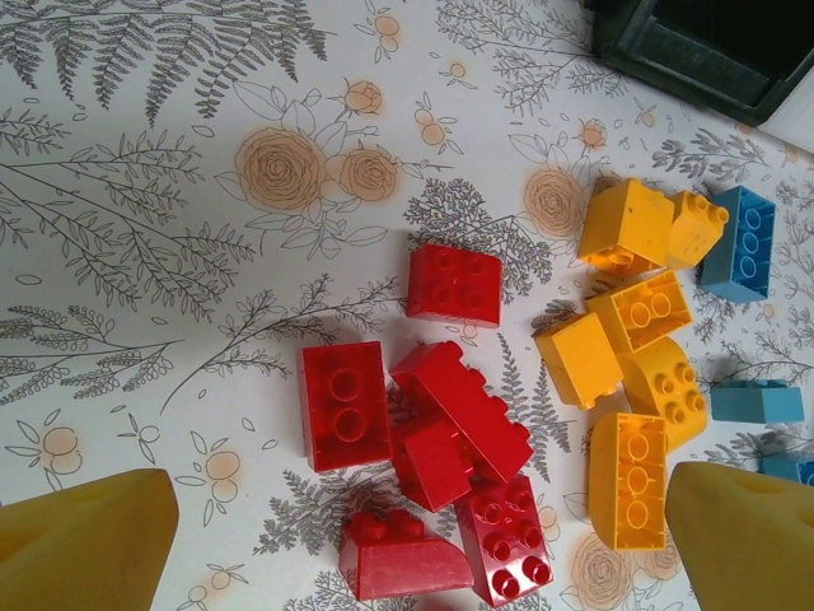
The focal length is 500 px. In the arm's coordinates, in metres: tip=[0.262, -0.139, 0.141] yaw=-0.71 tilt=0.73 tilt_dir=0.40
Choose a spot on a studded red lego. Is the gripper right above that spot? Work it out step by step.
Studded red lego: pixel (455, 283)
Going straight down, the gripper lands at: (318, 445)
Offset right in the picture: about 0.061 m
Offset up in the picture: about 0.069 m
Picture right, in the arm's axes = (cos(yaw), sin(yaw)) = (cos(-0.71), sin(-0.71)) = (0.758, -0.652)
Picture up, in the arm's axes = (-sin(yaw), cos(yaw)) = (0.652, 0.758)
Move = offset right * picture right + offset up * picture up = 0.061 * (0.758, -0.652) + 0.069 * (0.652, 0.758) = (0.091, 0.013) m
Goal = tip + move = (0.262, -0.139) + (0.091, 0.013) = (0.353, -0.126) m
Distance to move = sqrt(0.091^2 + 0.013^2) = 0.092 m
Lined up (within 0.02 m)? 0.092 >= 0.02, so no
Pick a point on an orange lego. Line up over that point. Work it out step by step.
Orange lego: pixel (628, 442)
Going straight down, the gripper lands at: (318, 445)
Offset right in the picture: about 0.153 m
Offset up in the picture: about -0.005 m
Picture right, in the arm's axes = (cos(yaw), sin(yaw)) = (cos(-0.71), sin(-0.71)) = (0.758, -0.652)
Picture up, in the arm's axes = (-sin(yaw), cos(yaw)) = (0.652, 0.758)
Move = offset right * picture right + offset up * picture up = 0.153 * (0.758, -0.652) + (-0.005) * (0.652, 0.758) = (0.113, -0.104) m
Goal = tip + move = (0.262, -0.139) + (0.113, -0.104) = (0.375, -0.243) m
Distance to move = sqrt(0.113^2 + (-0.104)^2) = 0.154 m
Lined up already (within 0.02 m)? 0.154 >= 0.02, so no
